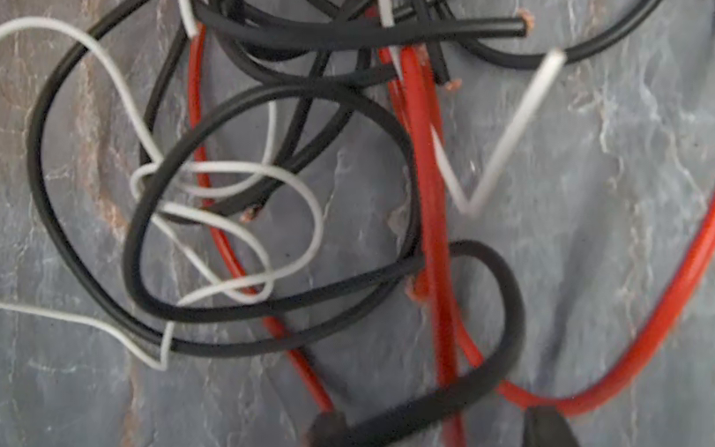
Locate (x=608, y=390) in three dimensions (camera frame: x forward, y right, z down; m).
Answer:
(0.127, 0.053, 0.031)

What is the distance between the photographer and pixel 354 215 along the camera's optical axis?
15.4 centimetres

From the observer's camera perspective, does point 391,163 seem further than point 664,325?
Yes

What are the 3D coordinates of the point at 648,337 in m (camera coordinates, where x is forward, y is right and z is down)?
(0.120, 0.059, 0.021)

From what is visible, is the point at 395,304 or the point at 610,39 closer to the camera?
the point at 610,39

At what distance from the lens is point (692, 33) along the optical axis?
11.2 centimetres

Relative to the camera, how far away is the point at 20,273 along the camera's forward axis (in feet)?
0.71

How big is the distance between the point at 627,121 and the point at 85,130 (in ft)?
0.54

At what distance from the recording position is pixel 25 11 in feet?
0.69

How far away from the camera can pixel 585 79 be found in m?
0.12

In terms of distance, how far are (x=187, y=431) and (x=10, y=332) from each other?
0.259 feet

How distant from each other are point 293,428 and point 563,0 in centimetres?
12.1

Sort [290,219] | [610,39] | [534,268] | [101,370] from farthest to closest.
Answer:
[101,370] > [290,219] > [534,268] > [610,39]

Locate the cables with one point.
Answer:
(392, 43)

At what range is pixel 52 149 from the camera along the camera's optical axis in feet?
0.68

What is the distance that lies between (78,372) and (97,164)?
0.06 meters

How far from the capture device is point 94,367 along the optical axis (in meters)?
0.20

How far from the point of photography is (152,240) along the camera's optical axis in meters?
0.19
